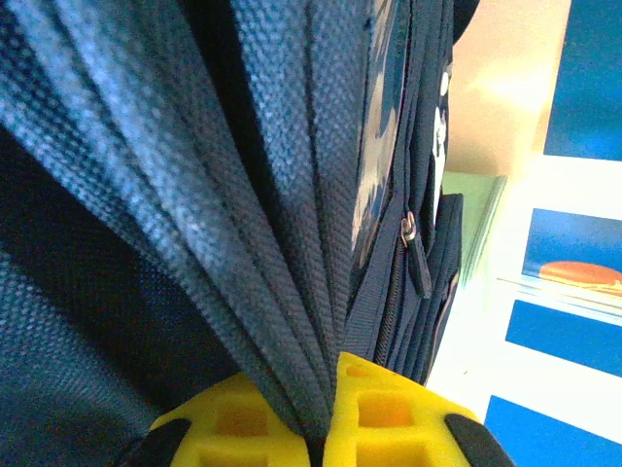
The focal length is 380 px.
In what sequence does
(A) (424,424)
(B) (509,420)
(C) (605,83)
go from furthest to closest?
(B) (509,420), (C) (605,83), (A) (424,424)

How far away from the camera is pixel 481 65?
433 mm

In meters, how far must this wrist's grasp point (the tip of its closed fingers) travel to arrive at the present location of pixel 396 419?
0.027

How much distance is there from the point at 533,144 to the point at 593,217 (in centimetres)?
17.7

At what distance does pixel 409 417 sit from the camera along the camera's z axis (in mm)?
66

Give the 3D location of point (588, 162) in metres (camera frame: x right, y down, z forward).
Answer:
(0.358, -0.090, 0.489)

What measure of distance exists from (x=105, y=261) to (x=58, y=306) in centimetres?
1.0

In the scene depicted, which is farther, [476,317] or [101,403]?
[476,317]

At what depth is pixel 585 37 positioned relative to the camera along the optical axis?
36.7cm

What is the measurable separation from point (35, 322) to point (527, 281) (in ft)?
2.946

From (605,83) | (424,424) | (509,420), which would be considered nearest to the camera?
(424,424)

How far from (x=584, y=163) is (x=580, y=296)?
38.6cm

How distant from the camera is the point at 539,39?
0.384m

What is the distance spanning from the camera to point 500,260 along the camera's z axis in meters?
0.789

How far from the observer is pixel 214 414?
6.5 cm

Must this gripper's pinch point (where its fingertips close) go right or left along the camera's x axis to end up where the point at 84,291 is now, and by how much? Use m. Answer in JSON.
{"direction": "left", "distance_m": 0.042}

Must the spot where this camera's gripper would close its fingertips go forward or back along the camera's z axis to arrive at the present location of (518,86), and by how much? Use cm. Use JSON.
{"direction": "forward", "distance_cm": 34.4}

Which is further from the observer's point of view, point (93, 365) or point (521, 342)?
point (521, 342)

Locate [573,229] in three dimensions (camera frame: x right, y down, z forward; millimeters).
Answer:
(422, -6, 608)

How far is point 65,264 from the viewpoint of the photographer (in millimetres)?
65

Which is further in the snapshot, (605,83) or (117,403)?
(605,83)

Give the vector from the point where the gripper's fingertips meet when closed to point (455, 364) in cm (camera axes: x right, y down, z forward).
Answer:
(20.3, 15.2, 44.7)

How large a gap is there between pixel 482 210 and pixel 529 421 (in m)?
0.481

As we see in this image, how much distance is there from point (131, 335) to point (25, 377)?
1.8 cm

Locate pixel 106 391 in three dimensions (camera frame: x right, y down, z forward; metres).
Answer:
(-0.041, 0.032, 0.075)

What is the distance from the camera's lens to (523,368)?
746 millimetres

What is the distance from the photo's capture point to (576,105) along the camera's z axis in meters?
0.429
